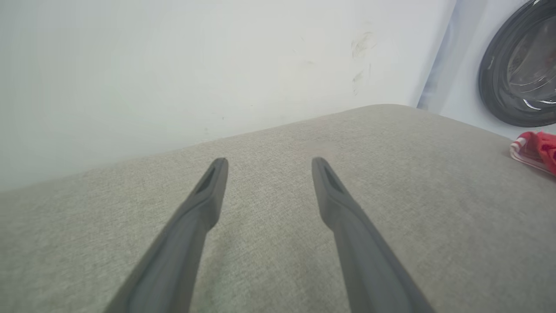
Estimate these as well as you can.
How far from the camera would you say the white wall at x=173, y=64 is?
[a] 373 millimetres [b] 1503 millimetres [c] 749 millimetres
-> [a]
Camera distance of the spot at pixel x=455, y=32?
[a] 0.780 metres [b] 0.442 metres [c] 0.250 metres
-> [a]
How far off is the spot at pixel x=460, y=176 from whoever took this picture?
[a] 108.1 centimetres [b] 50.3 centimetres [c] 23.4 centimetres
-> [c]
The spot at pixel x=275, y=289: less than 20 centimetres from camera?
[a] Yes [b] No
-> [a]
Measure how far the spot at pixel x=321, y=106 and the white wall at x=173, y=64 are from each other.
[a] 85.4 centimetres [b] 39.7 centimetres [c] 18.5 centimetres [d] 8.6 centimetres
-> [b]
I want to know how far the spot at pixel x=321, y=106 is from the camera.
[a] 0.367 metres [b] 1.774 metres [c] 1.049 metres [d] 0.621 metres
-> [d]
